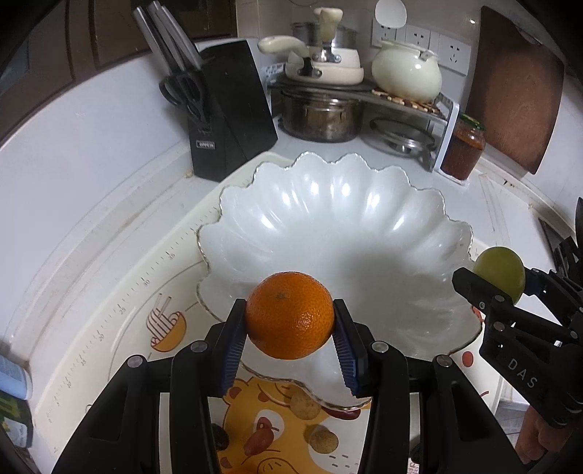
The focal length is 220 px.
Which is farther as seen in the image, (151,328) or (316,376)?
(151,328)

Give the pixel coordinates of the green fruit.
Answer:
(500, 272)

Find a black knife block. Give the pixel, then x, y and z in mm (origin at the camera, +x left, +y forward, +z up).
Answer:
(228, 109), at (89, 275, 202)

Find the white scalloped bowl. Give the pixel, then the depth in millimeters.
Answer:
(328,204), 291 millimeters

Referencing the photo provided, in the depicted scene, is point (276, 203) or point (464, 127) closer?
point (276, 203)

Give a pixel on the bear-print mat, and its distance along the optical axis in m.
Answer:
[120,346], 0.185 m

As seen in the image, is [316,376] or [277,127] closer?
[316,376]

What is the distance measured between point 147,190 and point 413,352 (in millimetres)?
433

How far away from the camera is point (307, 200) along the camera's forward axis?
0.28m

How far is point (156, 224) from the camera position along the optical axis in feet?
1.00

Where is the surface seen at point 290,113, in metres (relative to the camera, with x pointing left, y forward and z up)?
(-0.003, 0.433, 0.297)

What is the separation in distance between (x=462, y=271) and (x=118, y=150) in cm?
43.9

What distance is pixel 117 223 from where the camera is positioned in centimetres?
28.6

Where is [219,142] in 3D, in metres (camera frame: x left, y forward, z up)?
(0.105, 0.304, 0.161)

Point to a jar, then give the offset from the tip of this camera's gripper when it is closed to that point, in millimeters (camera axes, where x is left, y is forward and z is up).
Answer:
(463, 148), offset (-363, 195, 242)

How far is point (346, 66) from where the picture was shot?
12.92 inches

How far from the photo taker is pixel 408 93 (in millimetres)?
323

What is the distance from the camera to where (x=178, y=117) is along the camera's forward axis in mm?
319

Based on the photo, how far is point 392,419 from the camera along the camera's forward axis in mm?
41

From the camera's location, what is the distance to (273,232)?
0.27 m

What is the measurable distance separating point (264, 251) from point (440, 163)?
0.40m

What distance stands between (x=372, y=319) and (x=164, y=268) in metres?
0.25

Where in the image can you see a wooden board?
(517, 84)
